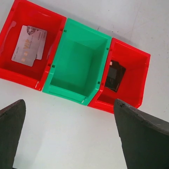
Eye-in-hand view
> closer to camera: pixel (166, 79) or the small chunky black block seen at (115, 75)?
the small chunky black block seen at (115, 75)
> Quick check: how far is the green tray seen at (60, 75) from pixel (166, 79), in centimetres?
approx. 36.3 centimetres
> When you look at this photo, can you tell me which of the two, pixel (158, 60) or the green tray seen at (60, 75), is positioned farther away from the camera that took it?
pixel (158, 60)
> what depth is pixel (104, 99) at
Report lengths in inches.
approx. 17.3 inches
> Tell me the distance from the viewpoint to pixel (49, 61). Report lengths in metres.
approx. 0.331 metres
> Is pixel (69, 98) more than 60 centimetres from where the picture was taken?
no
